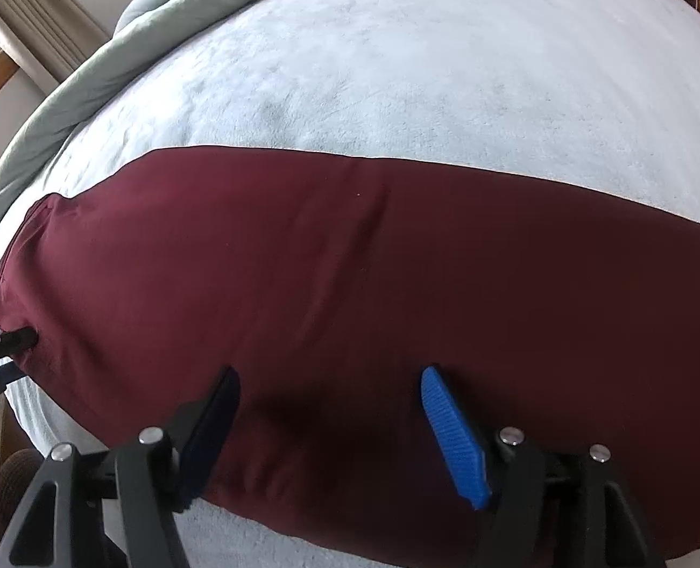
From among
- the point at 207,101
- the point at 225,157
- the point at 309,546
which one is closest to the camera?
the point at 309,546

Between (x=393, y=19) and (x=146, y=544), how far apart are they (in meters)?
0.46

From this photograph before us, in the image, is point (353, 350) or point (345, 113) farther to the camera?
point (345, 113)

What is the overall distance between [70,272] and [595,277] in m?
0.35

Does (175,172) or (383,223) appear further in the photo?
(175,172)

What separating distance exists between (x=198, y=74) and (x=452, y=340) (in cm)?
48.4

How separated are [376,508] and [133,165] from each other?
1.072 ft

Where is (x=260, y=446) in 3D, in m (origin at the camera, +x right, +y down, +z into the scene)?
(-0.036, 0.066, 0.120)

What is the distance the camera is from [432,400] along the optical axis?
0.10 m

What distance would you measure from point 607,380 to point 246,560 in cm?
17.8

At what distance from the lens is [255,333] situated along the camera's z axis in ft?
0.47

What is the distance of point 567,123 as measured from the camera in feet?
0.53

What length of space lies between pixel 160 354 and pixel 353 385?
106 millimetres

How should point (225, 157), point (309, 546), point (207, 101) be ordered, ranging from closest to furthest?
point (309, 546), point (225, 157), point (207, 101)

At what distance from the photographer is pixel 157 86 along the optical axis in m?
0.41

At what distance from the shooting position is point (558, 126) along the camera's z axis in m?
0.16

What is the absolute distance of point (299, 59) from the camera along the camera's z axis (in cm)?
30.0

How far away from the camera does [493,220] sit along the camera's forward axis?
0.457 ft

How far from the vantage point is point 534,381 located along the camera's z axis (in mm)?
107

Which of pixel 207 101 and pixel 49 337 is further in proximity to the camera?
pixel 207 101

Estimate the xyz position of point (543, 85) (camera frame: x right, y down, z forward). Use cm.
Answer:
(14.6, -14.8, 18.2)

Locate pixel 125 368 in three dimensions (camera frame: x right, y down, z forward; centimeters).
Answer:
(-12.9, 4.9, 15.4)

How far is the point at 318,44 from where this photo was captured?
31.1 centimetres
